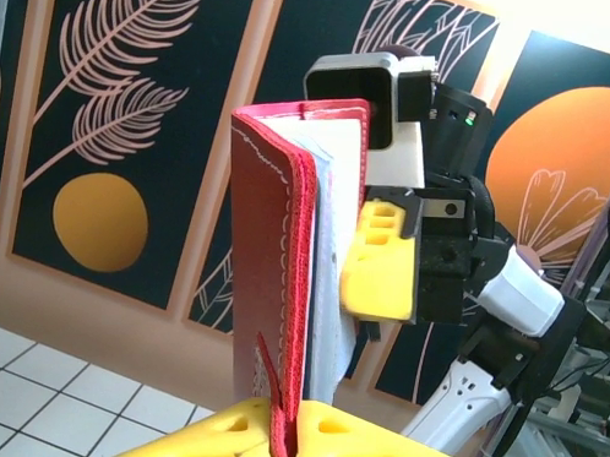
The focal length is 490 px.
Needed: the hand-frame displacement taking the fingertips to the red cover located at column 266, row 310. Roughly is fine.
0.00 m to the left, 0.01 m up, 0.02 m forward
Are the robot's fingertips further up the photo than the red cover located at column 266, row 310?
no
